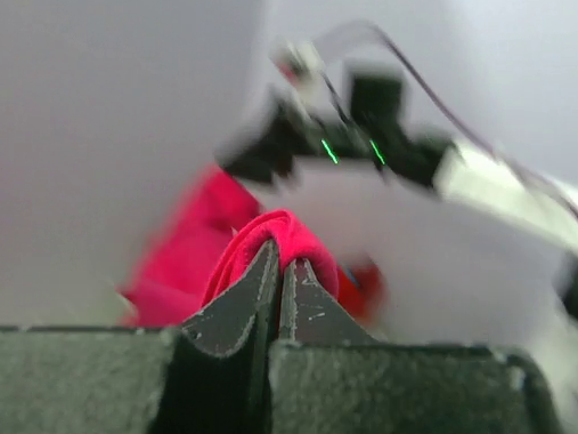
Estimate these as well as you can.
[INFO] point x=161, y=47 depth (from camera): 78.3 cm
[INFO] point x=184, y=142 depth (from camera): 90.0 cm
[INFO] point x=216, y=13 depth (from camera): 85.0 cm
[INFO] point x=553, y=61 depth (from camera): 69.5 cm
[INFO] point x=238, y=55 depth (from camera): 93.5 cm
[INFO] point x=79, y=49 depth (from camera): 67.5 cm
